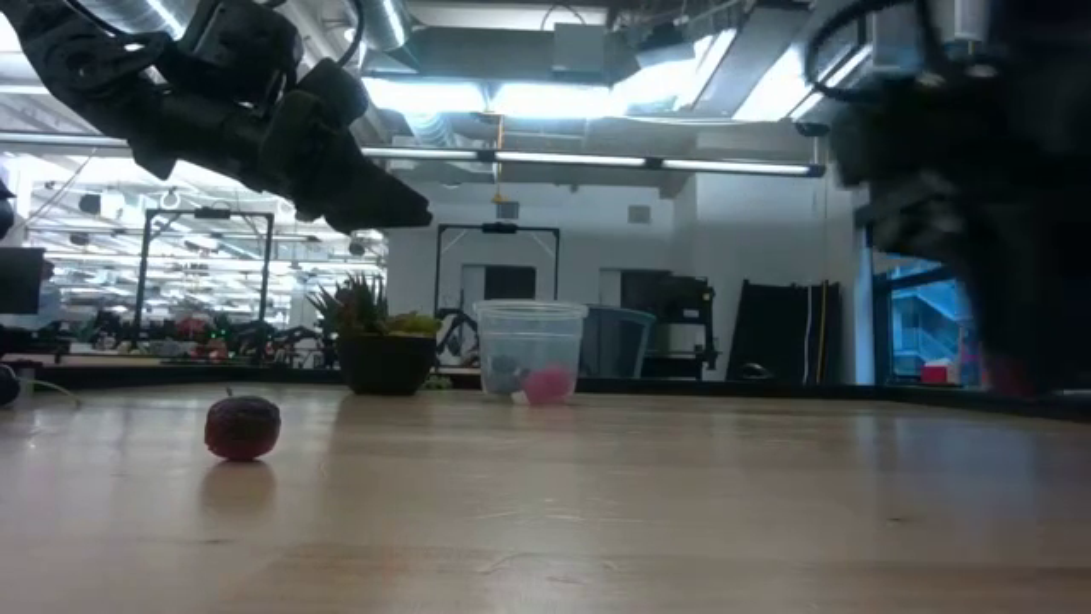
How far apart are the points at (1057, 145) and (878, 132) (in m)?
0.062
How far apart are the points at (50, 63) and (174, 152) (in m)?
0.088
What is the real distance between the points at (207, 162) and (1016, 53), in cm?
48.5
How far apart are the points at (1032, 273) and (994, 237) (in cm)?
4.3
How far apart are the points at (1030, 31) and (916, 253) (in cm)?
12.8
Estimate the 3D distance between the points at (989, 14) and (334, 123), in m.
0.420
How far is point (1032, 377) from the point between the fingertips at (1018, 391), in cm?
1.5
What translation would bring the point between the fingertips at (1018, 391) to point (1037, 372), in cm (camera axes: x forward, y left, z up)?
-1.3, 0.3, 0.9
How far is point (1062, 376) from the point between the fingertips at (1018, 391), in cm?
1.7
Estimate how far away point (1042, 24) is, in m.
0.218
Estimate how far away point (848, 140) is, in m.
0.248
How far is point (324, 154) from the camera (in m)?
0.390
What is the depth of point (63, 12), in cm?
39.5
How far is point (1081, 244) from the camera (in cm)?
21.1
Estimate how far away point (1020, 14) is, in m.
0.230
